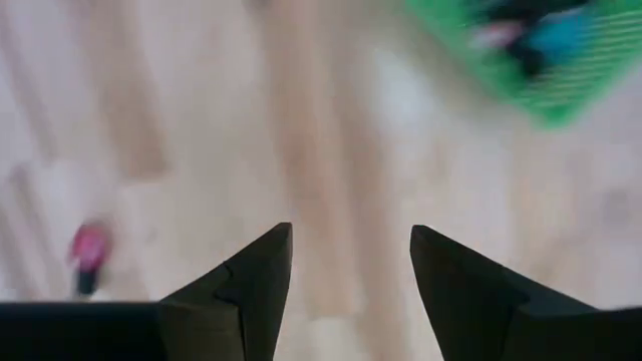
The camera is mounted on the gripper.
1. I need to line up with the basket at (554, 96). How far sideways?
right: 14.2 cm
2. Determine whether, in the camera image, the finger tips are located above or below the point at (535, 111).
below
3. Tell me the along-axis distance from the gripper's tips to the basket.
approx. 12.1 cm
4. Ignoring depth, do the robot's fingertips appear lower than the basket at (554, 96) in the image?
yes
